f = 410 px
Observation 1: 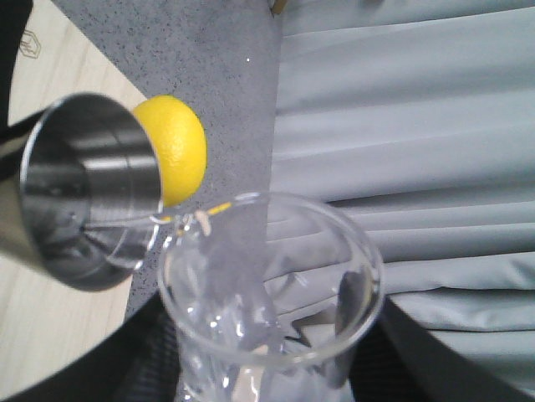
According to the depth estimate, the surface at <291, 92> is 76.8 cm from the camera.
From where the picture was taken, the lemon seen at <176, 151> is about 28.3 cm away.
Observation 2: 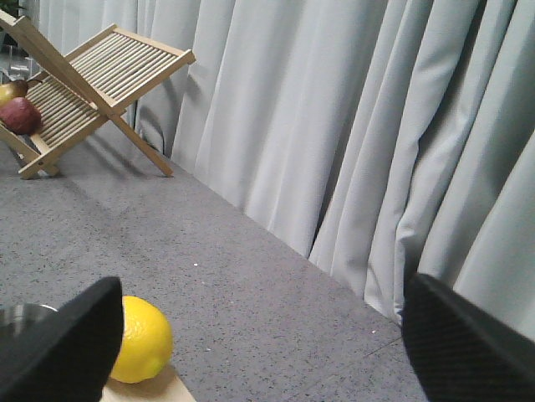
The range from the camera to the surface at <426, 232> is 52.9 cm.
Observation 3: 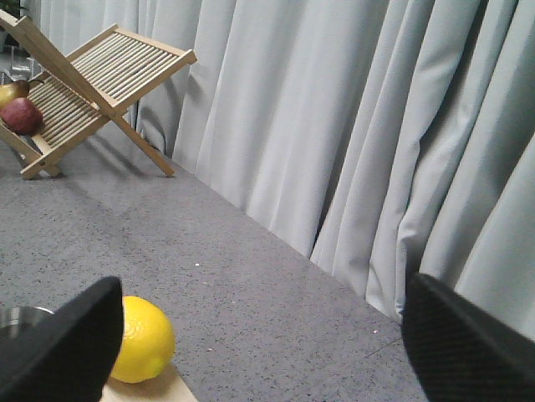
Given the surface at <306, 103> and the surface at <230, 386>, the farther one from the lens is the surface at <306, 103>.
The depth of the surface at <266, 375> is 43.7 cm.
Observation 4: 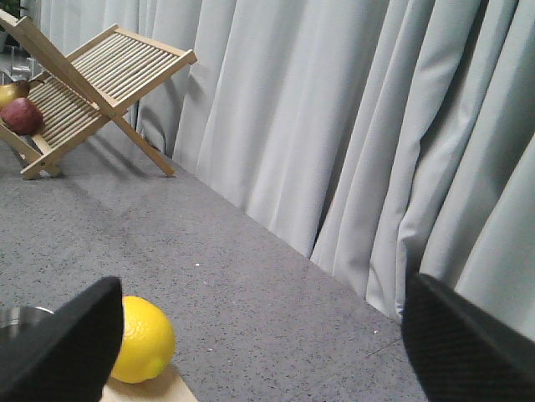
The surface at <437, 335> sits 9.8 cm from the camera.
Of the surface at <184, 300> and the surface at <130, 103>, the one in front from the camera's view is the surface at <184, 300>.
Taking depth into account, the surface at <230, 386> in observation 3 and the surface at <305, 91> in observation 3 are 46.3 cm apart.
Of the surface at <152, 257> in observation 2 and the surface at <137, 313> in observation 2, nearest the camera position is the surface at <137, 313> in observation 2.
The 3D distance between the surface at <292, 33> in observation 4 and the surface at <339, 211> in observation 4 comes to 34.0 cm.
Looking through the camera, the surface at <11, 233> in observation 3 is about 57.4 cm away.
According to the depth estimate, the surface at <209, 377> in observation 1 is 8.8 cm from the camera.
